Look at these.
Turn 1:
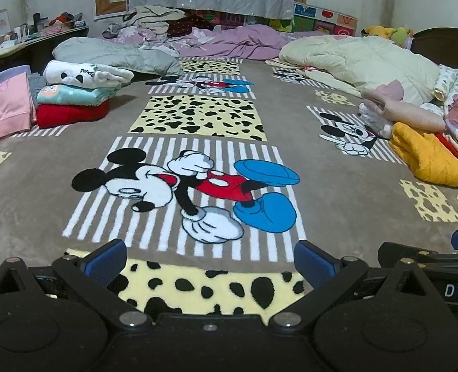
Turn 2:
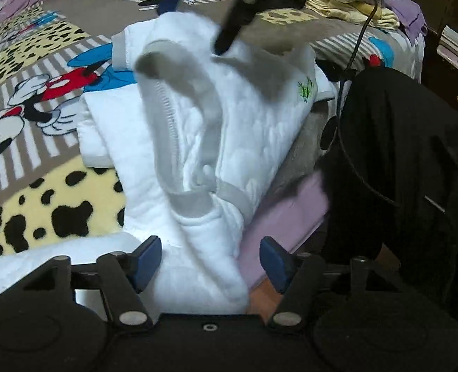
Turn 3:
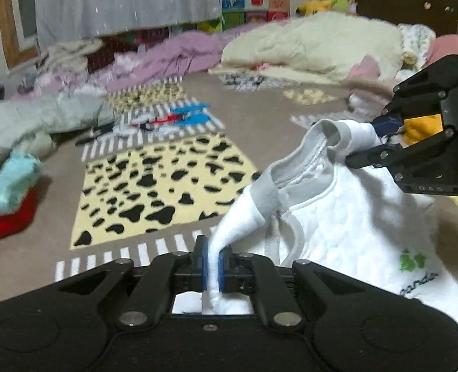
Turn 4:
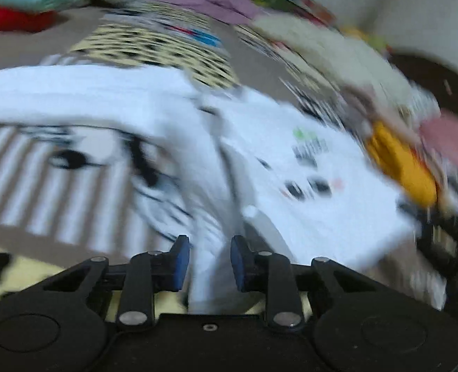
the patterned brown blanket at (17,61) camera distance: 22.9 cm
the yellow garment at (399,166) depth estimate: 48.2 cm
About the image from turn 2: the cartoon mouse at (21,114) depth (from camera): 25.7 cm
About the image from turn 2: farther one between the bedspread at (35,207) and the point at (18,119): the point at (18,119)
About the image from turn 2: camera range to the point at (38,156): 21.6 cm
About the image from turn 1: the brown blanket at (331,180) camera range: 45.5 cm
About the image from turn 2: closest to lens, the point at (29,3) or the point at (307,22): the point at (307,22)
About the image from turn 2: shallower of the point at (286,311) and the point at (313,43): the point at (286,311)
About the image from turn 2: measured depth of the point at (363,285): 7.3 cm
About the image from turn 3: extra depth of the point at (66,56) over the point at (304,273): 91.5 cm
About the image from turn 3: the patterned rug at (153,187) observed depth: 40.0 cm
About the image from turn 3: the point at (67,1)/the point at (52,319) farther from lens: the point at (67,1)
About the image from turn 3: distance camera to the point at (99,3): 106.8 cm
